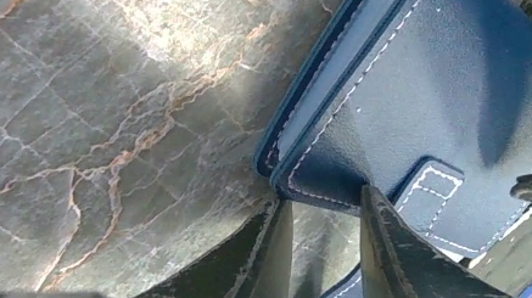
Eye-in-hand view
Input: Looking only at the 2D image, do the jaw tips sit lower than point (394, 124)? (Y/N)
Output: Y.
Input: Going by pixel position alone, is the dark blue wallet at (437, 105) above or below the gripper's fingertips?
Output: Above.
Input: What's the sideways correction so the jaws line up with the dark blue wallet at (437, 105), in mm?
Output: 31 millimeters to the right.
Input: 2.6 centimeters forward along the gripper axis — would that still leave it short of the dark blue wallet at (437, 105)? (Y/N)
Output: N.
